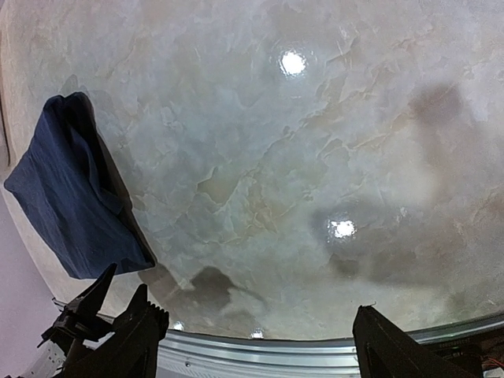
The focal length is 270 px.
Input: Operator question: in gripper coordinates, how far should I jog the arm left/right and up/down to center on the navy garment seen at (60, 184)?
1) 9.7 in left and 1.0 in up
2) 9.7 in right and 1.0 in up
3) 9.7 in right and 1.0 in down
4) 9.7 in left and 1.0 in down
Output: 4
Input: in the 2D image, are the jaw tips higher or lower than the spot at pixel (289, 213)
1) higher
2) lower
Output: 2
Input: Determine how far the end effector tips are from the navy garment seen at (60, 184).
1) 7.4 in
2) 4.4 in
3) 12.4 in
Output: 3
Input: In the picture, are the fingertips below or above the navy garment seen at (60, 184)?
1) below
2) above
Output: 1
